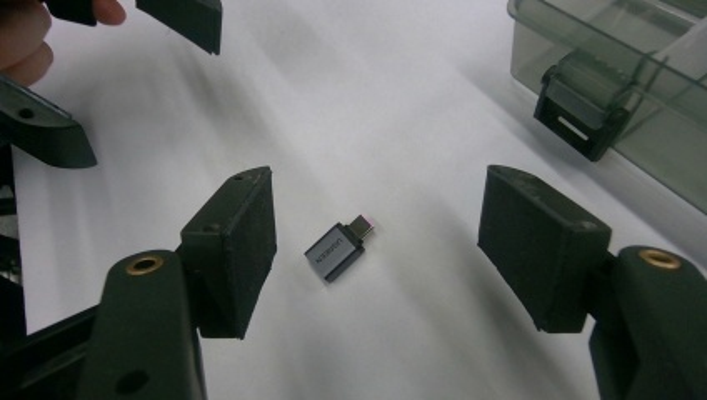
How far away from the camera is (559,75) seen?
0.365 ft

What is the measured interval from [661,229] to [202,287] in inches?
5.22

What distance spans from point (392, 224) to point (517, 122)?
6.3 cm

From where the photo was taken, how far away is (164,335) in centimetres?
5.4

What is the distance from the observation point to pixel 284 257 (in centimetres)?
14.5

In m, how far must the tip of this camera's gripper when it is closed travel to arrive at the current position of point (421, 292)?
0.03

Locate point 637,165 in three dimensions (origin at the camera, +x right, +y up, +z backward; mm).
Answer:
(94, 12, -118)

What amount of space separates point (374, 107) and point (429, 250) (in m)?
0.07

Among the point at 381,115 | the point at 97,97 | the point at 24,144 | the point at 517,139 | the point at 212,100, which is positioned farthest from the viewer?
the point at 97,97

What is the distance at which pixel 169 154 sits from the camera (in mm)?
191

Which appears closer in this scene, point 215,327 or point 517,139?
point 215,327

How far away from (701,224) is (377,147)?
0.11 metres

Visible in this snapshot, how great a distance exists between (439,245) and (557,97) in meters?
0.06

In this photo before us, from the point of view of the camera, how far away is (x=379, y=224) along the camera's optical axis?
14.0 centimetres

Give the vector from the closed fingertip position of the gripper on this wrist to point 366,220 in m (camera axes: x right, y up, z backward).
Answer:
(-0.004, 0.001, -0.024)

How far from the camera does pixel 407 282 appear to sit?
127 mm

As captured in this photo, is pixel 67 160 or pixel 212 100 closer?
pixel 67 160

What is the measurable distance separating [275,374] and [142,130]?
0.520 feet

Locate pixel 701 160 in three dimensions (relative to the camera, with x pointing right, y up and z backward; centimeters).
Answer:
(9.4, 1.1, -9.7)

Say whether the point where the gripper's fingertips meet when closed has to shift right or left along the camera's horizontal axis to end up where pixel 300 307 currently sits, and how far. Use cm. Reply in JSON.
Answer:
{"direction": "left", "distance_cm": 2.8}

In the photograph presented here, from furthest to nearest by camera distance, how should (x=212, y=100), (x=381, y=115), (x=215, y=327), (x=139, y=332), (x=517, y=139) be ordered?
(x=212, y=100) > (x=381, y=115) > (x=517, y=139) > (x=215, y=327) > (x=139, y=332)

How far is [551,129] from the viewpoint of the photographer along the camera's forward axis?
0.424 feet

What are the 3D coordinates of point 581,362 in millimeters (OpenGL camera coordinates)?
(66, -47, -103)

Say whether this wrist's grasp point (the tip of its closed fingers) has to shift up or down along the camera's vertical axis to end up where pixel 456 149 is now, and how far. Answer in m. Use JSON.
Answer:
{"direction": "up", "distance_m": 0.029}

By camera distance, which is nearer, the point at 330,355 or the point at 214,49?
the point at 330,355

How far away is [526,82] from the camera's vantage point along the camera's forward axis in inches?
5.58

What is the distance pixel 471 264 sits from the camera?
0.406 ft
